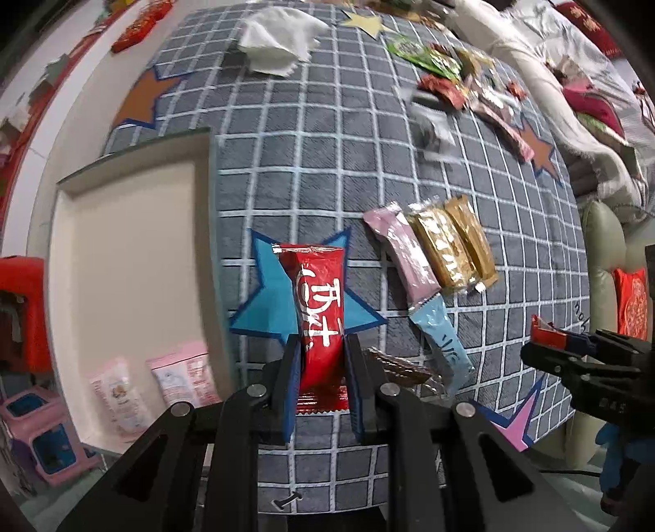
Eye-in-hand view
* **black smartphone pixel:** No black smartphone in view.
* **farther of pixel (434, 196) and the long red snack bar:** Pixel (434, 196).
* **pixel (301, 194) z distance from camera:** 221 mm.
* **range to the white tray @ (122, 266):** 190 mm.
